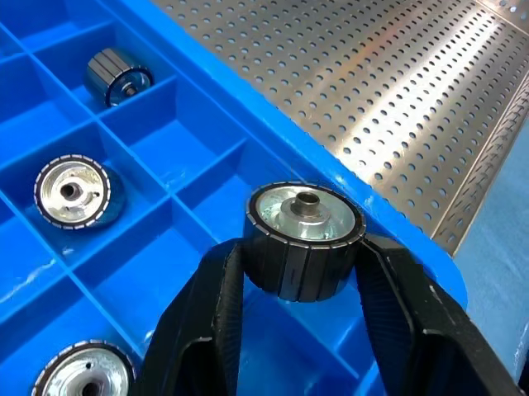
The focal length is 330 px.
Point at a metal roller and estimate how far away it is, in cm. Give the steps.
Location: (303, 228)
Opposite edges: (247, 237), (356, 248)
Apparent size = sqrt((356 - 247)^2 + (248 - 237)^2) = 110 px
Real size: about 3.2 cm
Distance from the camera = focal length * real size / apparent size = 330 * 3.2 / 110 = 9.6 cm
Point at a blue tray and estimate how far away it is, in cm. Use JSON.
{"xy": [197, 140], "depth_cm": 21.3}
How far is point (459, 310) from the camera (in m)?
0.07
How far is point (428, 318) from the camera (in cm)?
6.4
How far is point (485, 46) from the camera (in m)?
0.41
